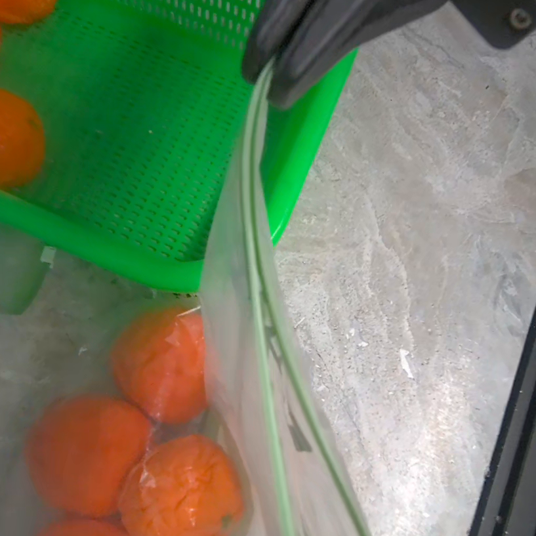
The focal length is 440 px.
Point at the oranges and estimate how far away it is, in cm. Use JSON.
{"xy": [85, 453], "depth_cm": 26.4}
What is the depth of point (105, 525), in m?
0.268
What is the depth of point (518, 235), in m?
0.378
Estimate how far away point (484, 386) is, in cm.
34.4
